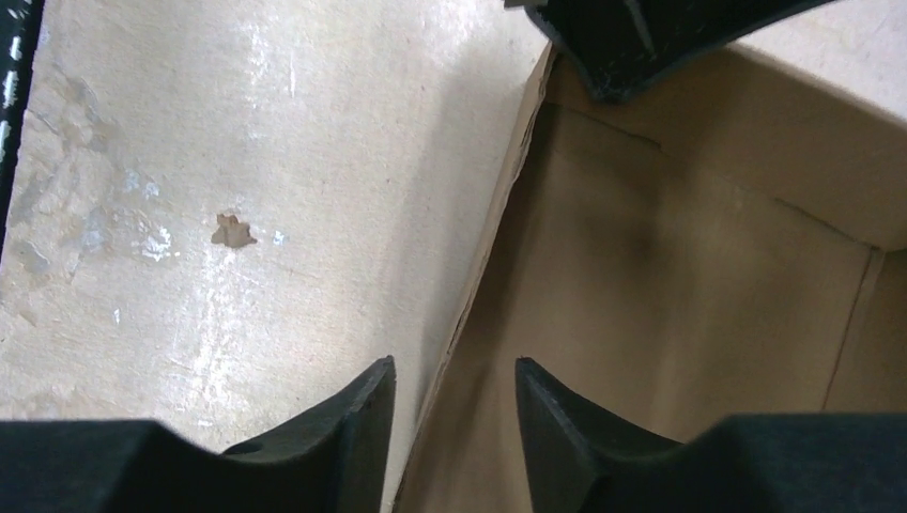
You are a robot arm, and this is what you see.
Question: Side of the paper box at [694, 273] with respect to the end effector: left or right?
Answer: right

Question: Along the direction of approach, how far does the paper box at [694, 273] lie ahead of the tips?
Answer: 53mm

